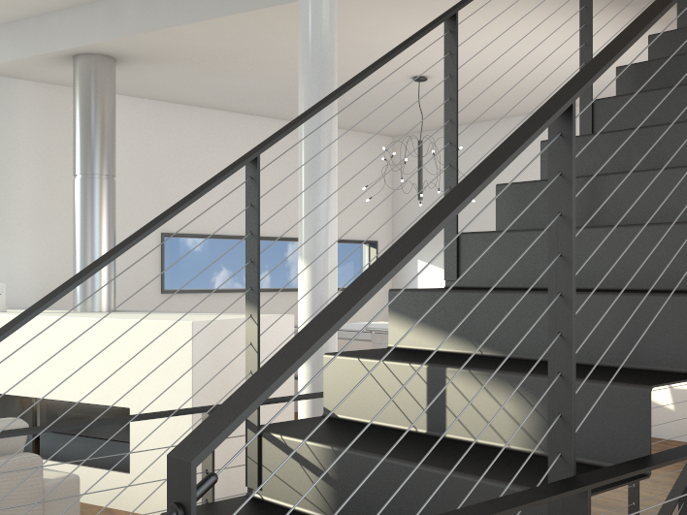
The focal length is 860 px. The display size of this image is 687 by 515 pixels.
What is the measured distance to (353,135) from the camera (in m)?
6.95

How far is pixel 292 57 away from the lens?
461 centimetres

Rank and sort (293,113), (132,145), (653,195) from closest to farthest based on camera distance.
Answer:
(653,195) → (132,145) → (293,113)

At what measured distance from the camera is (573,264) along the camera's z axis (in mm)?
1422

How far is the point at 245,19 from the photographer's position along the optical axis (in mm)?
3935

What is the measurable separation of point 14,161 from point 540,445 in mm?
4180

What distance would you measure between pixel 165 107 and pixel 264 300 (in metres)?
1.55

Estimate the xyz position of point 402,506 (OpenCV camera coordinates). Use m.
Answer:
(0.12, 0.50, 1.71)

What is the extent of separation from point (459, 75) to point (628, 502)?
2.60 metres

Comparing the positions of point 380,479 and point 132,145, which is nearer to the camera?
point 380,479

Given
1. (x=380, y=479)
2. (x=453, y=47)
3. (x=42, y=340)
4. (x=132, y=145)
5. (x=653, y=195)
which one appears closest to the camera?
(x=380, y=479)

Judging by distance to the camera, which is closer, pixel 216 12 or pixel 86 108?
pixel 216 12

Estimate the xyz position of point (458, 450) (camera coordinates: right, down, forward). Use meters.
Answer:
(0.24, 0.41, 1.81)

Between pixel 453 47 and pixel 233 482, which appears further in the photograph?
pixel 233 482

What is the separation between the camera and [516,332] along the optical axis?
6.91 feet

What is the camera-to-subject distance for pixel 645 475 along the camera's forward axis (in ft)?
5.19

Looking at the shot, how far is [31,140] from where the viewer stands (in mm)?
5160

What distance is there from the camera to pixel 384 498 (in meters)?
1.74

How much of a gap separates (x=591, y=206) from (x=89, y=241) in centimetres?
286

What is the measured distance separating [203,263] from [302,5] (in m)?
3.14

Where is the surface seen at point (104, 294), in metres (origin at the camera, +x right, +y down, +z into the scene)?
(-1.26, 0.19, 4.52)

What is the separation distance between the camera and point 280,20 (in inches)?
156

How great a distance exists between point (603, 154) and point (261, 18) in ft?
6.01
